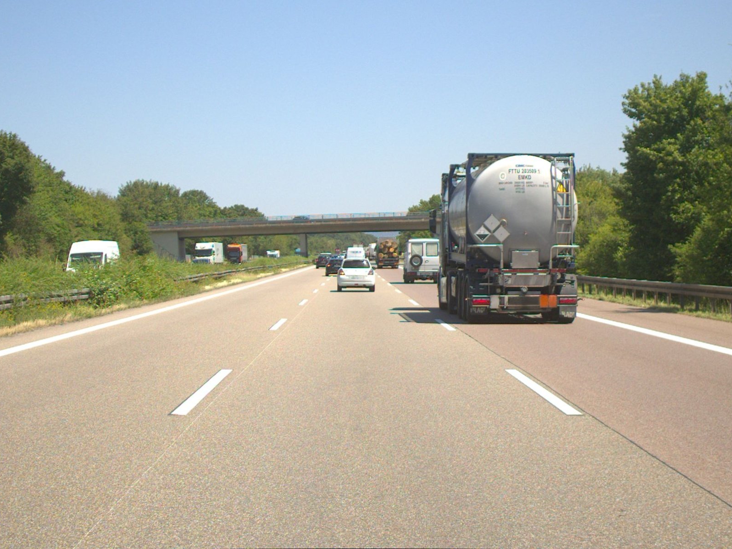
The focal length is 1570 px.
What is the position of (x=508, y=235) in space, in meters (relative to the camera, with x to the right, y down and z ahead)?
(3.15, -0.85, 34.70)

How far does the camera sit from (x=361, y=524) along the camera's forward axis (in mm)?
8939

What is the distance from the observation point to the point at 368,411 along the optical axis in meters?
15.5

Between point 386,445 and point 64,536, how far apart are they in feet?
14.8

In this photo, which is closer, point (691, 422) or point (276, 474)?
point (276, 474)

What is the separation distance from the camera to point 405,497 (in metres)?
9.95

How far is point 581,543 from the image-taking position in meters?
8.42

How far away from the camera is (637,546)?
8.29 meters

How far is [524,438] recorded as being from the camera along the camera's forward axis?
517 inches

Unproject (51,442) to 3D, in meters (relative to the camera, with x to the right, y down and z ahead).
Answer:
(-2.56, 1.36, 12.74)

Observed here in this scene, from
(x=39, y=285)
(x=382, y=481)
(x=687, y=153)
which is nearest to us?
(x=382, y=481)

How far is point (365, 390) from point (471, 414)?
9.25 feet

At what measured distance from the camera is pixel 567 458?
11964 mm

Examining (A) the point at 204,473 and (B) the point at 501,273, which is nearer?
(A) the point at 204,473

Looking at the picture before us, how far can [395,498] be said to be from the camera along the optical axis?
389 inches

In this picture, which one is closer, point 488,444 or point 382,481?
point 382,481

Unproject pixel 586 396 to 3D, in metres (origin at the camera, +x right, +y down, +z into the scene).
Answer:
(2.39, 1.31, 17.00)

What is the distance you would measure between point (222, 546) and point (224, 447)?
4106mm

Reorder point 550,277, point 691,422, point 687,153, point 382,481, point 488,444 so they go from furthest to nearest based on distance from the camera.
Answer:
point 687,153 → point 550,277 → point 691,422 → point 488,444 → point 382,481

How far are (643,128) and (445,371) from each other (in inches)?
1870

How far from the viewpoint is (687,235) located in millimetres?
62125

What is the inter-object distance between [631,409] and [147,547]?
8296 mm

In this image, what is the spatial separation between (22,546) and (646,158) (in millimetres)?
57480
